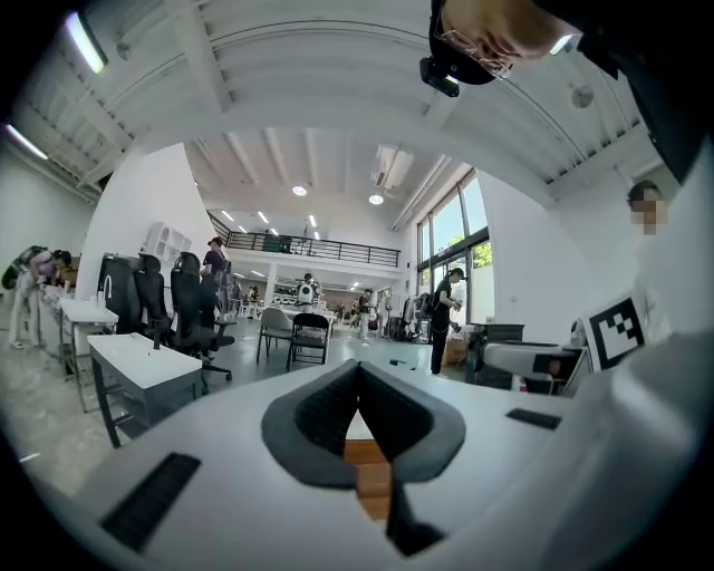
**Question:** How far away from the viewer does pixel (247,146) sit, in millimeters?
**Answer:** Around 3919 millimeters.

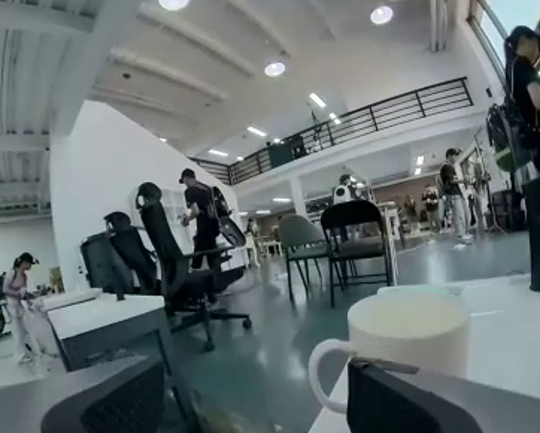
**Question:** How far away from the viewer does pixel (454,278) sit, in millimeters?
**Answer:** Around 1577 millimeters.

